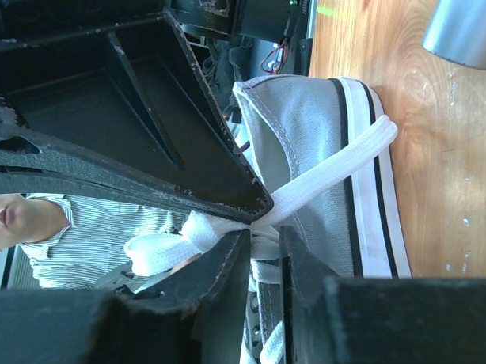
How far away does the silver metal cylinder sit from the point where this was shot in millimeters? A rough figure will do. Answer in a sentence.
In camera coordinates, the silver metal cylinder has a depth of 98 mm.
Does aligning the hand with the silver metal cylinder involve moving right? Return a boolean.
true
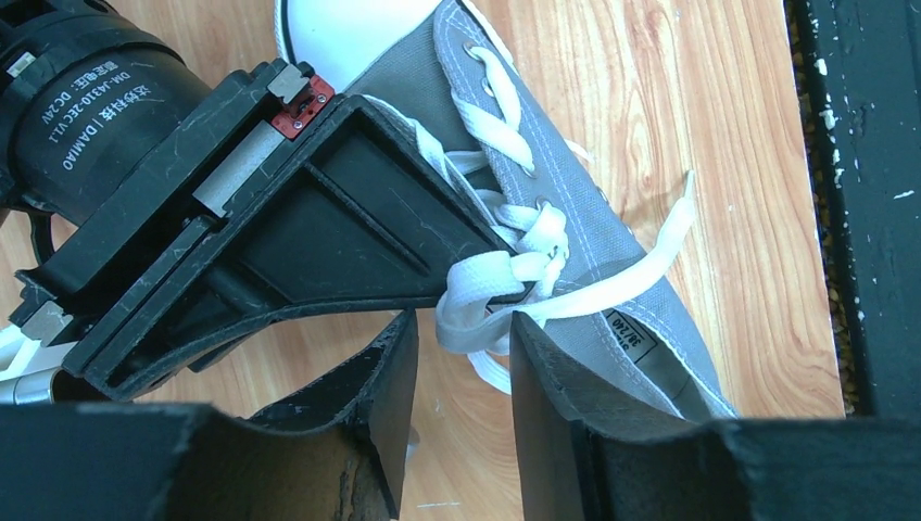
How far away does the shoe at x=420, y=56 sit from the point where this was shot in millimeters? A rough figure will do. Answer in a sentence.
In camera coordinates, the shoe at x=420, y=56 has a depth of 175 mm.
Does aligning the hand with the shoe at x=420, y=56 involve moving right? Return a boolean.
false
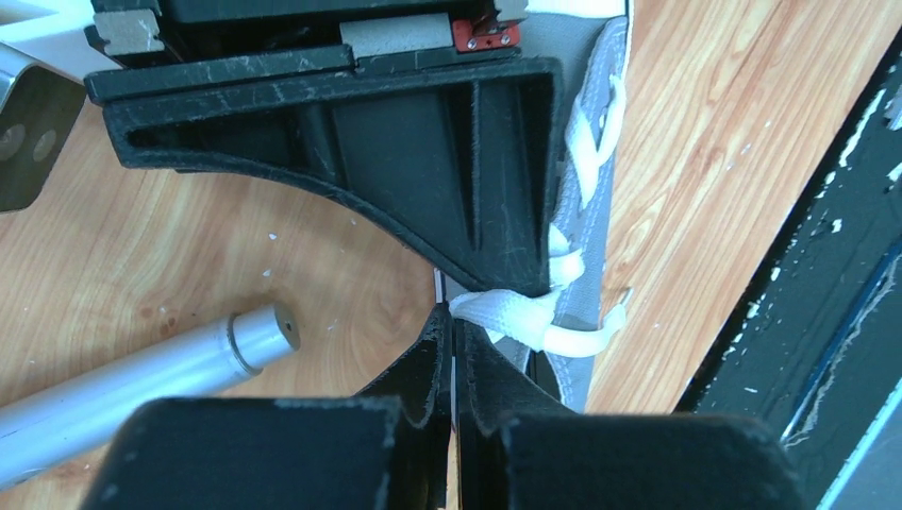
How far away does the silver metal cylinder sit from the point where this was shot in millimeters? A rough figure will do. Answer in a sentence.
In camera coordinates, the silver metal cylinder has a depth of 189 mm.
Does aligning the hand with the silver metal cylinder involve moving right? Return a boolean.
false
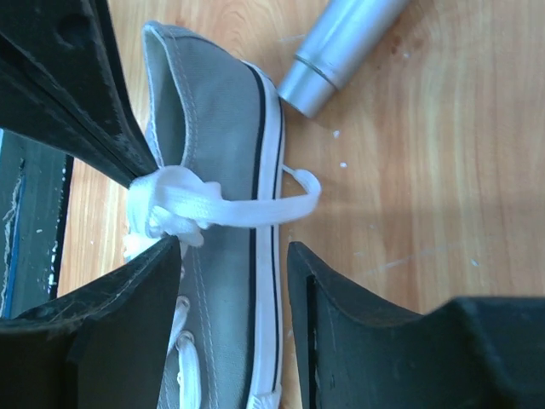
How far away does the shoe sit from the point where this was shot in millimeters? A rough figure will do. Answer in a sentence.
In camera coordinates, the shoe has a depth of 184 mm.
Does aligning the hand with the silver cylinder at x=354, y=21 involve moving right? Return a boolean.
true
